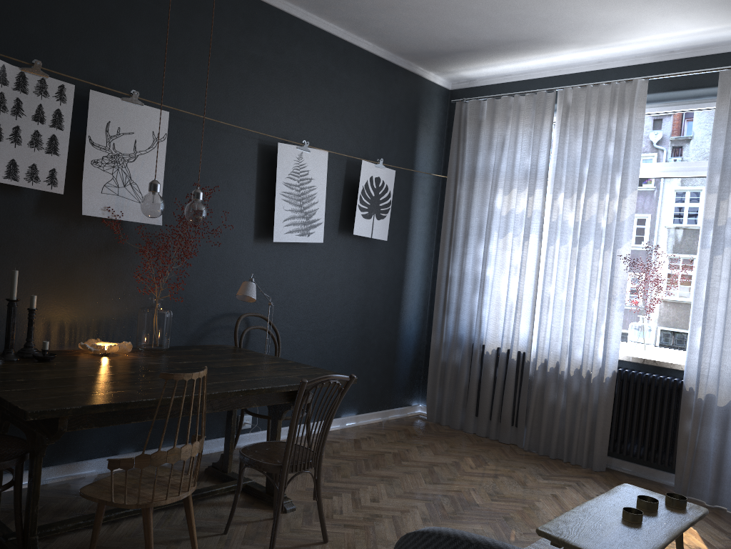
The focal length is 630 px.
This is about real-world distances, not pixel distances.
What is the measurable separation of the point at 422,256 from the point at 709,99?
8.16 ft

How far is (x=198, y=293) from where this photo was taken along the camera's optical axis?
156 inches

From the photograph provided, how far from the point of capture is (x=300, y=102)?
4436 mm

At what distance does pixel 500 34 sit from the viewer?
14.6ft

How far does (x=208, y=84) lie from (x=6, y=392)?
229 cm

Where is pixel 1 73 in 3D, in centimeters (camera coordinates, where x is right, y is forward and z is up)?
(-169, 294, 98)

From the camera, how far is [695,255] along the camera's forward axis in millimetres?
4506

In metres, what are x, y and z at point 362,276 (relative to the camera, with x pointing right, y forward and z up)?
(-0.03, 5.07, 0.07)

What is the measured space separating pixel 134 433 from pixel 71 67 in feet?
6.73

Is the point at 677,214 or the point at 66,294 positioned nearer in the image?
the point at 66,294

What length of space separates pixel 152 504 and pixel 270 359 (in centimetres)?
133

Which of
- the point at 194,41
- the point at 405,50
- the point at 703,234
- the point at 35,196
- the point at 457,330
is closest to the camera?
the point at 35,196

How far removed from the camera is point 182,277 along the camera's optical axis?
386 centimetres

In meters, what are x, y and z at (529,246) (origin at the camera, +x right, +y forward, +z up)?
(1.29, 4.98, 0.30)

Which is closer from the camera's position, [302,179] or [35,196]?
[35,196]

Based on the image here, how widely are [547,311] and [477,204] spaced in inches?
42.5

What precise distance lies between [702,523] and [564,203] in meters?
2.30

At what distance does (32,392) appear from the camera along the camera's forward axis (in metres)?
2.32

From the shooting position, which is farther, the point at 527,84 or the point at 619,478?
the point at 527,84

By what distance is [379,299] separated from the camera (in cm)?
526

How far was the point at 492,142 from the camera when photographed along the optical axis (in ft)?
17.2

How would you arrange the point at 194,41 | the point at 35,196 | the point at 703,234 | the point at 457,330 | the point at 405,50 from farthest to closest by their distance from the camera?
1. the point at 457,330
2. the point at 405,50
3. the point at 703,234
4. the point at 194,41
5. the point at 35,196

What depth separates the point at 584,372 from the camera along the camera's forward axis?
457 cm
